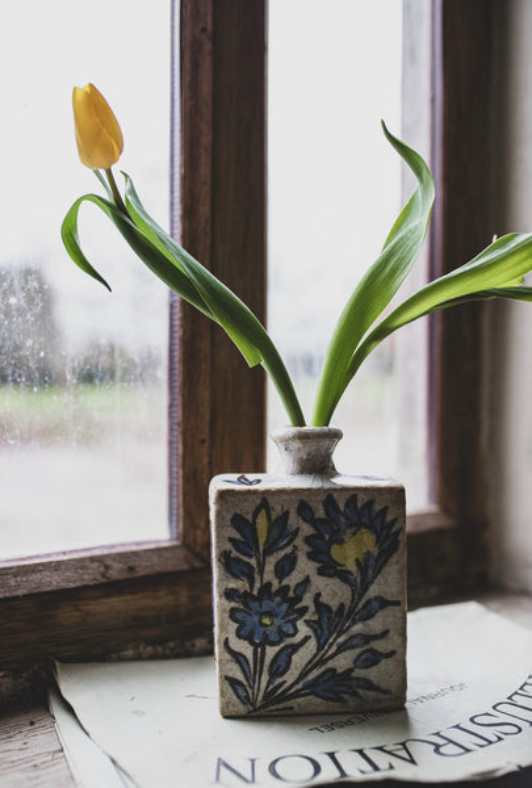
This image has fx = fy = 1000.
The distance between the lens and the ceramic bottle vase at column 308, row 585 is 23.2 inches.
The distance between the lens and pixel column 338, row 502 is 23.3 inches.
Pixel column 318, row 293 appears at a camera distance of 31.6 inches.
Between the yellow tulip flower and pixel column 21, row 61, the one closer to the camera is the yellow tulip flower.
